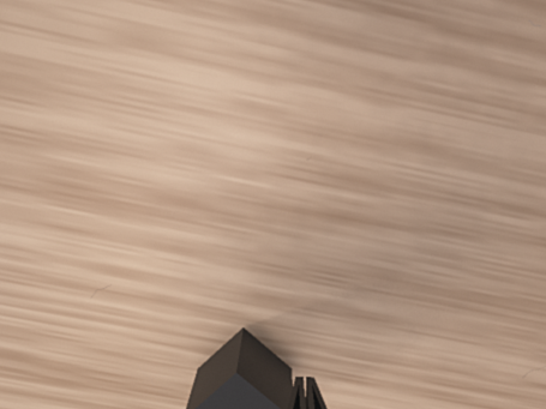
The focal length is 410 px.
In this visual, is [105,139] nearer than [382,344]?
Yes

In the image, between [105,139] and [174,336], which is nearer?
[105,139]

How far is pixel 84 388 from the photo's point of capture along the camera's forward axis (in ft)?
0.700

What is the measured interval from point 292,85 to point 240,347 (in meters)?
0.116

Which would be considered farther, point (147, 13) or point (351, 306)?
point (351, 306)

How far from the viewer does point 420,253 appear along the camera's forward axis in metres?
0.190

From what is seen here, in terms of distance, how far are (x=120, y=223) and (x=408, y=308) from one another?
141 mm

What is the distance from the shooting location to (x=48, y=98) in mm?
174

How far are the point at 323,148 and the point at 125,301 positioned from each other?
11.9cm

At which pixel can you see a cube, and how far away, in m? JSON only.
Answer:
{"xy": [240, 392], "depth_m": 0.172}

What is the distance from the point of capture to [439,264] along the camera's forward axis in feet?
0.627

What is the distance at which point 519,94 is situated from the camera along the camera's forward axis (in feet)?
0.558

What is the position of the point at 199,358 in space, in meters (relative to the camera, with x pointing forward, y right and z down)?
(0.207, -0.037, 0.077)

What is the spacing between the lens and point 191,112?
174 millimetres

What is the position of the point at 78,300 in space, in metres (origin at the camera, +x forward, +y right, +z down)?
(0.199, -0.094, 0.046)

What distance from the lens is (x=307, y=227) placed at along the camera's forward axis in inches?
7.37

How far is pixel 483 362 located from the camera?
0.205m

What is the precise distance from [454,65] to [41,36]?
0.166 meters
